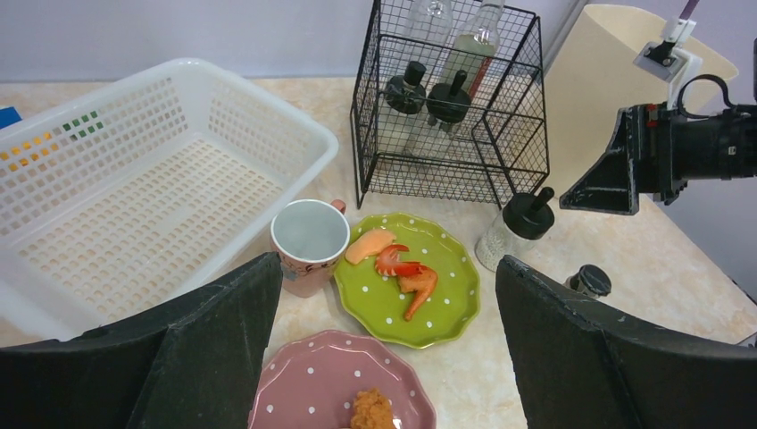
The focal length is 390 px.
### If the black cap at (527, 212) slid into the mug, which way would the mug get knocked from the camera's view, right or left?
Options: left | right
left

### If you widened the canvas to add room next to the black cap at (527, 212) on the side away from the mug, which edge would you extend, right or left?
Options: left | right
right

